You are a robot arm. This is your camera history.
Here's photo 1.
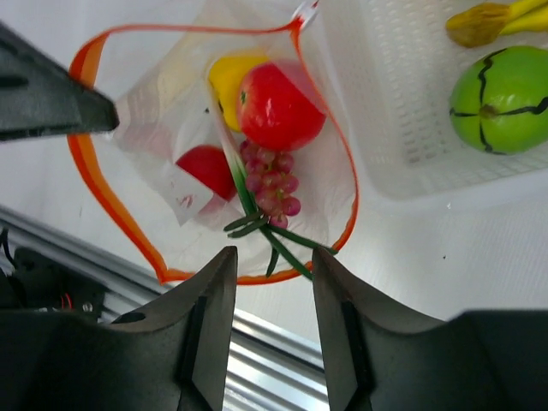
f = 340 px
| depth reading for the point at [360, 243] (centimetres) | 36.5 |
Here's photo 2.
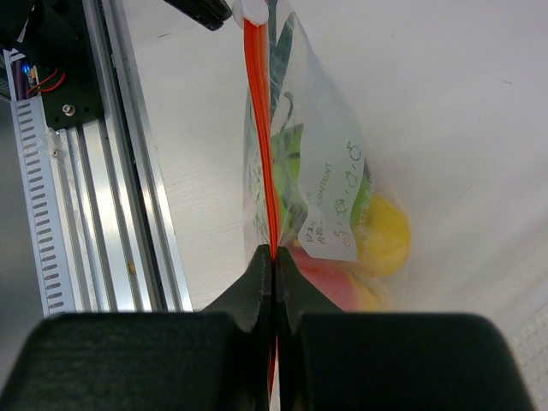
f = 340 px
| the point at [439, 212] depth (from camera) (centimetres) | 34.6 |
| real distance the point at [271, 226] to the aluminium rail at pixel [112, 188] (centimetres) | 32.3 |
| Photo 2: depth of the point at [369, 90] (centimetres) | 37.0 |
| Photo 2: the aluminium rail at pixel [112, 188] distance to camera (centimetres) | 39.1 |
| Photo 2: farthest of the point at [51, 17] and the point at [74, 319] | point at [51, 17] |
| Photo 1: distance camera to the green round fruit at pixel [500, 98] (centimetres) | 24.1 |
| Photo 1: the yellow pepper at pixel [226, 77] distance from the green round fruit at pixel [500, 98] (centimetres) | 23.2 |
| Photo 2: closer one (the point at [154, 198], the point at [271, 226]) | point at [271, 226] |
